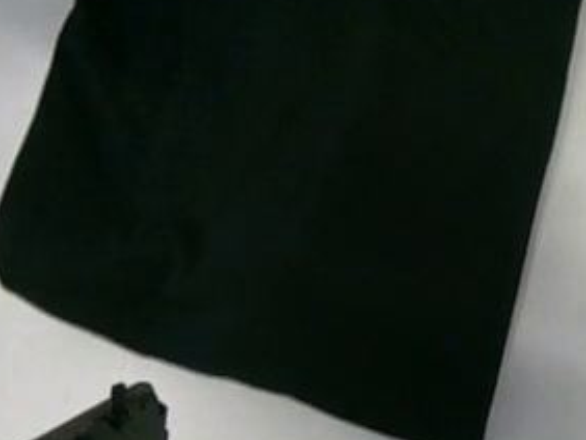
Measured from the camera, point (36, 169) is 0.393 m away.
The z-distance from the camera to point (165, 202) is 0.355 m.
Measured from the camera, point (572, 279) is 0.275 m away.
